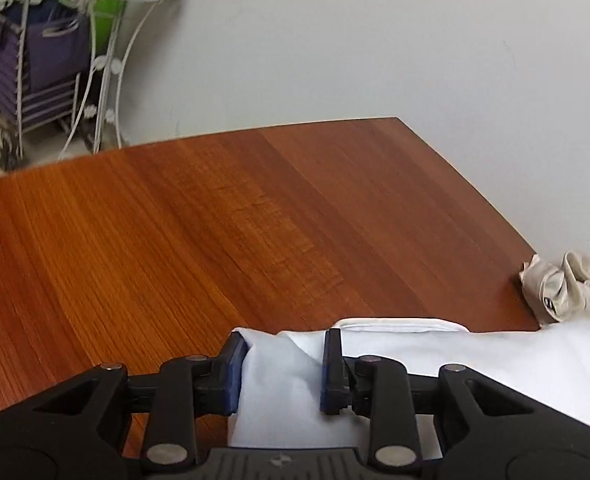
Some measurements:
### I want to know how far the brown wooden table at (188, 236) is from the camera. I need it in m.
0.290

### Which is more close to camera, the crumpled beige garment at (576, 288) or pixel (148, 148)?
pixel (148, 148)

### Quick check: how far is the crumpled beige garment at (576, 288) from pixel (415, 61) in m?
0.450

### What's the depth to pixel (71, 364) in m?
0.188

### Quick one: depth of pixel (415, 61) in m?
0.608

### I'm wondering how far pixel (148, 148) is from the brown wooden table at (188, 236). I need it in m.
0.110

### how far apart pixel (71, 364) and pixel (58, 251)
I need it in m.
0.083

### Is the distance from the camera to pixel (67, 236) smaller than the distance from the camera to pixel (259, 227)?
yes

